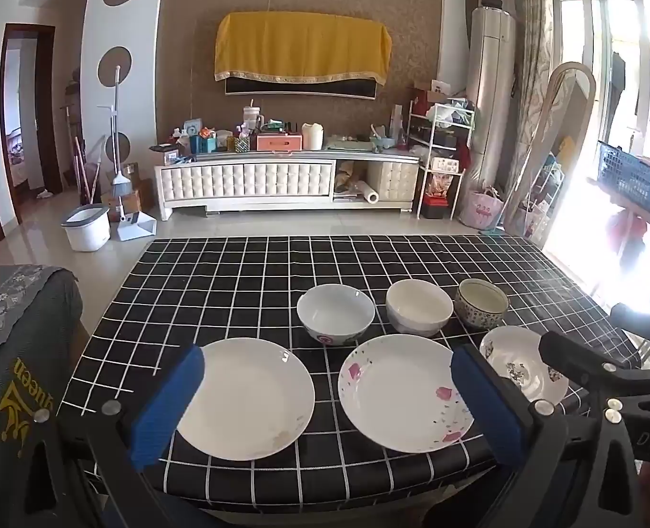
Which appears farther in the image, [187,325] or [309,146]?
[309,146]

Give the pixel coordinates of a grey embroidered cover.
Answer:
(3, 368)

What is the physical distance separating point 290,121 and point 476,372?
81.45 inches

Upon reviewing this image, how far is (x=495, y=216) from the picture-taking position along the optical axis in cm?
185.7

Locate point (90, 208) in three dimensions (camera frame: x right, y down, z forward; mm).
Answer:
(-1465, -341, 1369)

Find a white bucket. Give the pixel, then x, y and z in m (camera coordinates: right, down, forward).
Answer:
(85, 227), at (-1.348, -0.197, 1.228)

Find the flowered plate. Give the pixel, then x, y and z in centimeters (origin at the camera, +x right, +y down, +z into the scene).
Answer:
(402, 391), at (10.5, 17.2, 35.9)

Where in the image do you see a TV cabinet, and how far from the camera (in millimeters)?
(284, 177), 1735 millimeters

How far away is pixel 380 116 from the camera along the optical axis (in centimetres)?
193.2

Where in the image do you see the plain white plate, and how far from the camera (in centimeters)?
(250, 396), 33.4 centimeters

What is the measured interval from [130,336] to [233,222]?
141.4 cm

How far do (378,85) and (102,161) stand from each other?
6.888ft

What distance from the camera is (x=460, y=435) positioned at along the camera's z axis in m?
0.272

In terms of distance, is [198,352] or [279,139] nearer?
[198,352]

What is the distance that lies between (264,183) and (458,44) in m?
1.867

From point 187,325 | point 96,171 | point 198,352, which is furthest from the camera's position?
point 96,171

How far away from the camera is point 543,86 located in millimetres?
1353

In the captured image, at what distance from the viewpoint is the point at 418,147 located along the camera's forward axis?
187.7 cm

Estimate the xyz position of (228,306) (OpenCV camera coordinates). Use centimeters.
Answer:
(-16.9, 7.4, 48.9)

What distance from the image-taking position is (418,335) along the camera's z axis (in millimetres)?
407

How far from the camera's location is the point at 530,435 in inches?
2.12

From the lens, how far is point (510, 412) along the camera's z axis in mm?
64
